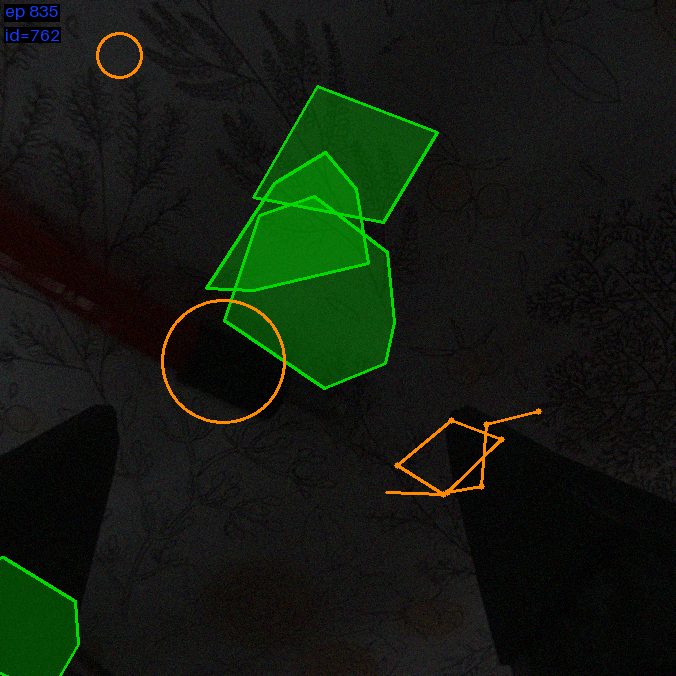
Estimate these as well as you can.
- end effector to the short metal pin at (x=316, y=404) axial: 1.3 centimeters
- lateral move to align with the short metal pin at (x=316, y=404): right: 0.9 centimeters
